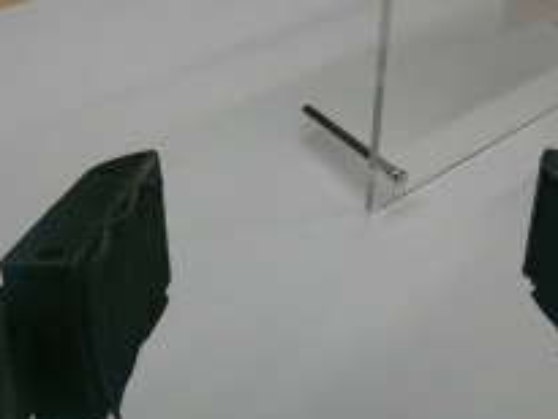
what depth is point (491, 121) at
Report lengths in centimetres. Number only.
29.6
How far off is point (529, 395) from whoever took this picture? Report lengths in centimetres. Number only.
20.0
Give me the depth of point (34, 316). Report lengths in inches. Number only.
3.0
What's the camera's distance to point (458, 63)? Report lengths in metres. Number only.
0.260
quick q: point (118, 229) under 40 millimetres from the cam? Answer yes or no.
no
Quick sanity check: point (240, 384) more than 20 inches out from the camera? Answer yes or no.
no
